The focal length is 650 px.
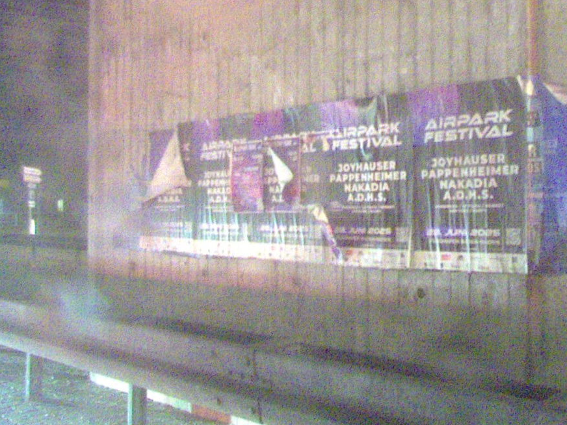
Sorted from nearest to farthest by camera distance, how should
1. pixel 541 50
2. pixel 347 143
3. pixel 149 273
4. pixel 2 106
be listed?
pixel 541 50, pixel 347 143, pixel 149 273, pixel 2 106

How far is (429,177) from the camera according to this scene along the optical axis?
3.00 metres

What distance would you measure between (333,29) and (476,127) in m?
1.00

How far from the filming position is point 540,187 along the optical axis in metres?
2.63

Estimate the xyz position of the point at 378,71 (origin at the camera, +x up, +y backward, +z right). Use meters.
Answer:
(0.69, -3.21, 0.48)

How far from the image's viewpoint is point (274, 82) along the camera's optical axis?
376 centimetres

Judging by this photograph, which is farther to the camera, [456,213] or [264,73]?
[264,73]

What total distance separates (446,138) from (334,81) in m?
0.79

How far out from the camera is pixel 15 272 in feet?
51.6

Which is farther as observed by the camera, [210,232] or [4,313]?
[4,313]

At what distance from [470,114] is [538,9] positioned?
0.52 metres

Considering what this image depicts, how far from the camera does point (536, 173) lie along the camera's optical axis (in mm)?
2638

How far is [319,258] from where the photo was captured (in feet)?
11.5

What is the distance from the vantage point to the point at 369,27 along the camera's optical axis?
3.25m

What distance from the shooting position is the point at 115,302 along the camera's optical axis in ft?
32.5

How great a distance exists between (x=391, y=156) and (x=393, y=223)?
12.6 inches

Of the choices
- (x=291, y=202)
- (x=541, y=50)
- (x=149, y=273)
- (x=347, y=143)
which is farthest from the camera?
(x=149, y=273)

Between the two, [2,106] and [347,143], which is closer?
[347,143]

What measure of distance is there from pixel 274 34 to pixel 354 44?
0.60m

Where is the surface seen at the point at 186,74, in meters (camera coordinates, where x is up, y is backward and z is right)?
(0.88, -4.35, -0.63)

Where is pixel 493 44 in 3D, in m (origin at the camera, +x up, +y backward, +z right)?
(0.72, -2.77, 0.93)

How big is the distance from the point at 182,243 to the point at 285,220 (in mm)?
926

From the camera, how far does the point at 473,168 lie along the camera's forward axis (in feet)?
9.40
